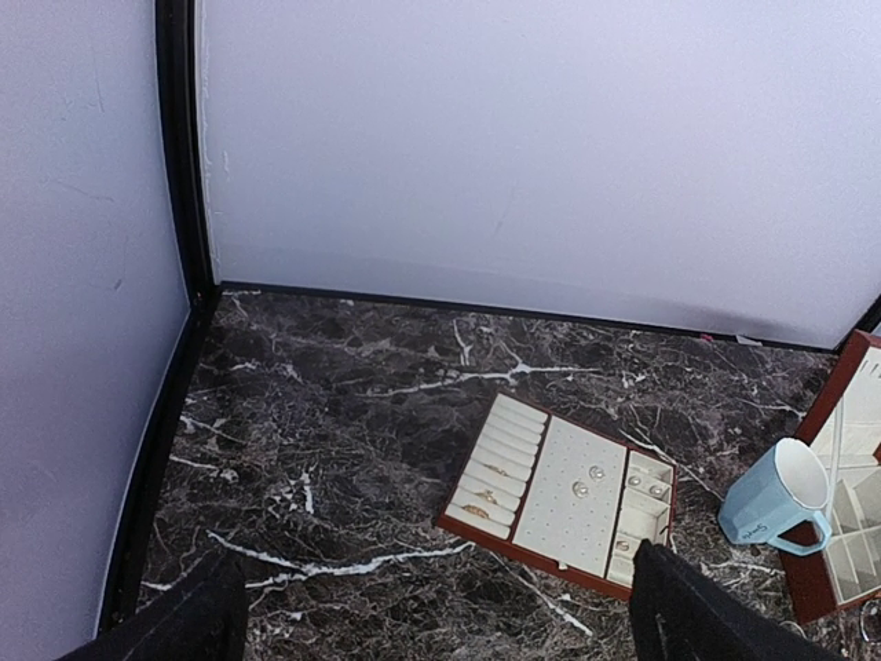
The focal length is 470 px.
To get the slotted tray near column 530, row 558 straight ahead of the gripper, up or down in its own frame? down
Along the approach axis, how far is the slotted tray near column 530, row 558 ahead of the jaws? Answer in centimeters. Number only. 18.8
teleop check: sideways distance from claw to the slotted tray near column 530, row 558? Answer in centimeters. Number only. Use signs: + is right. 8.1
